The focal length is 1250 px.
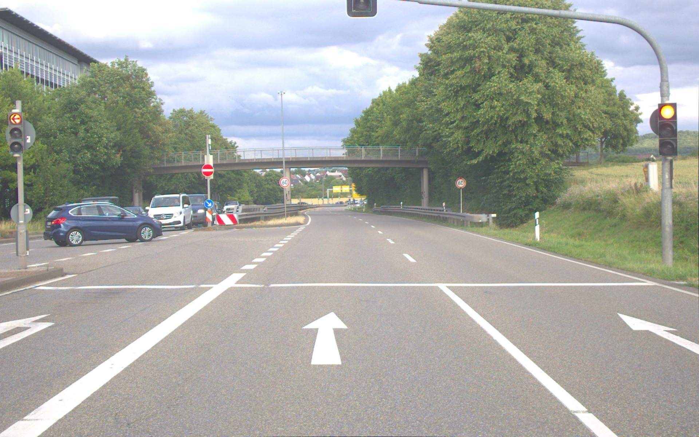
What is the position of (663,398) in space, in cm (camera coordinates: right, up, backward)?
(235, -136, -930)

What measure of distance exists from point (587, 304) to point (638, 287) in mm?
3147

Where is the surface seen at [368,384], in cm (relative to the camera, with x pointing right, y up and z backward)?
(17, -134, -985)

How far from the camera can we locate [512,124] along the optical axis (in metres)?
63.0

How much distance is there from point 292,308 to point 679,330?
17.0 ft

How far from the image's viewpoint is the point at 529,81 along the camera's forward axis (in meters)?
61.4

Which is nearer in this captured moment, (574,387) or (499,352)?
(574,387)

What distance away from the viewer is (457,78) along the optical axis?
6352cm

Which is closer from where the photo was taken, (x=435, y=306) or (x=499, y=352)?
(x=499, y=352)

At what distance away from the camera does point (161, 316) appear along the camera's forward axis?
15.6 metres

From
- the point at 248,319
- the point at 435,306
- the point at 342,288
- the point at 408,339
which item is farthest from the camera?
the point at 342,288

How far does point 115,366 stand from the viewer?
11.0m

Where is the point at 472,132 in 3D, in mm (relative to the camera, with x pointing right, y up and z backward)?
(6320, 4065, -62899)

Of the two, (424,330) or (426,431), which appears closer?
(426,431)

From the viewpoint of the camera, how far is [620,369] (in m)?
11.1

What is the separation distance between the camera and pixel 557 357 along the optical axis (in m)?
11.5

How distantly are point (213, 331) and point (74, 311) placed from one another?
3.28 meters

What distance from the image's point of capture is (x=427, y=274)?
23.9 meters

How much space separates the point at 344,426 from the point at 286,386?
175cm

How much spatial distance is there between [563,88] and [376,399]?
55910 millimetres

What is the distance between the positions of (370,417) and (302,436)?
827 mm

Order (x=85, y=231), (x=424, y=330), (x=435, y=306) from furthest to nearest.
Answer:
1. (x=85, y=231)
2. (x=435, y=306)
3. (x=424, y=330)

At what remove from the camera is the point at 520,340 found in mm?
12999
